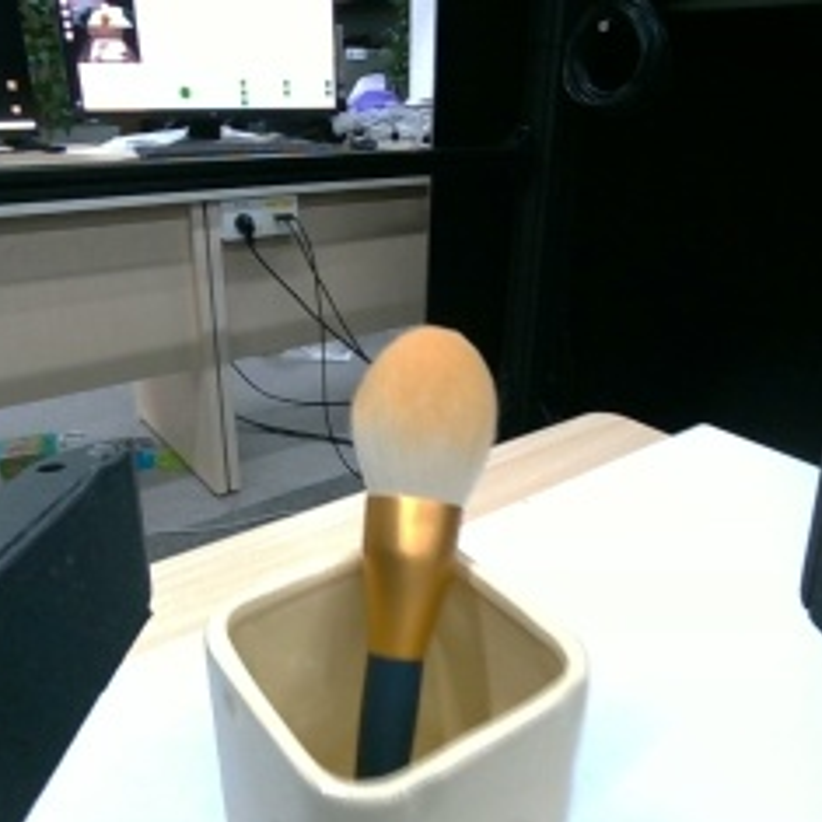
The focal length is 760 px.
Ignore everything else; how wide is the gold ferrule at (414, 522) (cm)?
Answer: Roughly 2.4 centimetres
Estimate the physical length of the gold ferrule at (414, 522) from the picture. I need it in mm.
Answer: Roughly 46 millimetres
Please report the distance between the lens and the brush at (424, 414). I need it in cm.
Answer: Roughly 22.2 centimetres
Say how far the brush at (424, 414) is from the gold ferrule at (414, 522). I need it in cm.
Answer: Roughly 3.2 centimetres
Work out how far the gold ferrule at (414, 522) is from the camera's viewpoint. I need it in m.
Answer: Roughly 0.220 metres
